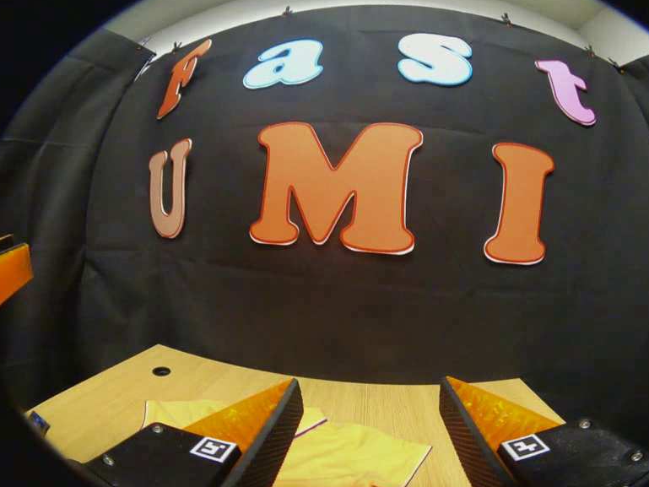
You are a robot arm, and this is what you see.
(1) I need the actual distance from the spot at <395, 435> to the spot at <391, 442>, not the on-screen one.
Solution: roughly 28 mm
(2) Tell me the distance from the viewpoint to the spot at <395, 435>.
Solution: roughly 368 mm
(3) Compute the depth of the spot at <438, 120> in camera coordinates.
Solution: roughly 492 mm
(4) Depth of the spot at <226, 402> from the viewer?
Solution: roughly 462 mm
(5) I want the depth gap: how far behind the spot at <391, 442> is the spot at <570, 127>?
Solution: roughly 69 mm
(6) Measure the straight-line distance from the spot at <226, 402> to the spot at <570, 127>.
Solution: roughly 1110 mm
